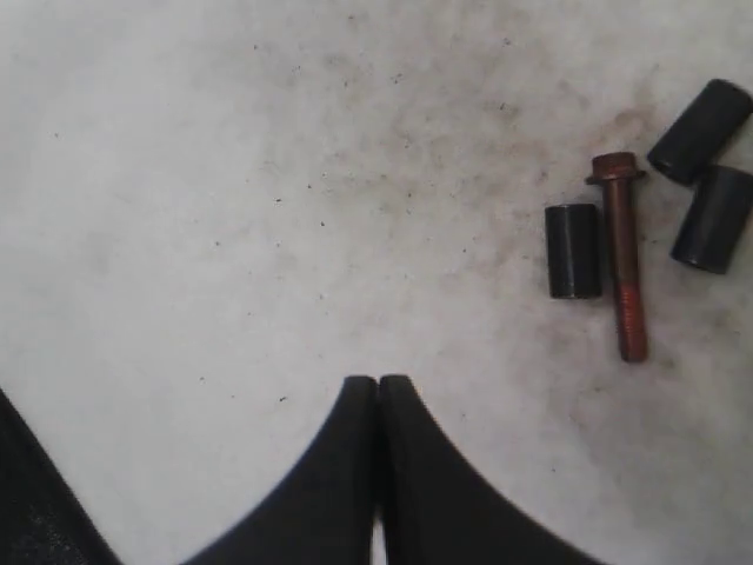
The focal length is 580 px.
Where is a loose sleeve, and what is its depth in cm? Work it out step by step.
Position in the image: (574, 250)
Opposite edges: (571, 204), (574, 298)
Size in the image = √((574 - 571)² + (298 - 204)²) = 94 px
Physical size ≈ 3.4 cm
Depth = focal length × physical size / size in the image = 580 × 3.4 / 94 = 21.0 cm
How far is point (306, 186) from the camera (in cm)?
26.2
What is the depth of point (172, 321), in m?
0.286
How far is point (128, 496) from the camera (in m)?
0.292
